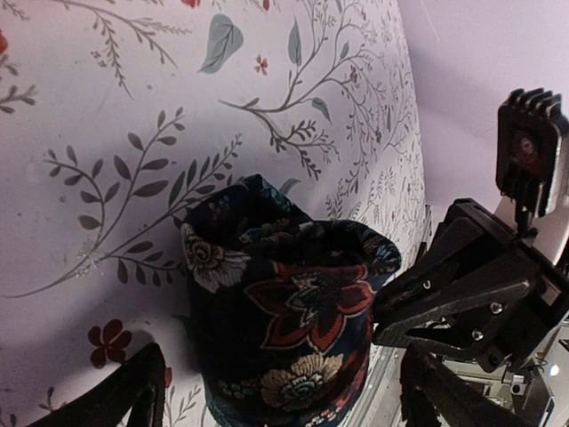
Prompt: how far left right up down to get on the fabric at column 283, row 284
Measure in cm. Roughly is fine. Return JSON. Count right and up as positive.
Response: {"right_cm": 0, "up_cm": 4}

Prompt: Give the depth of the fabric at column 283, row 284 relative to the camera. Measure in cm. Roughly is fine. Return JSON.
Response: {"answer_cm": 7}

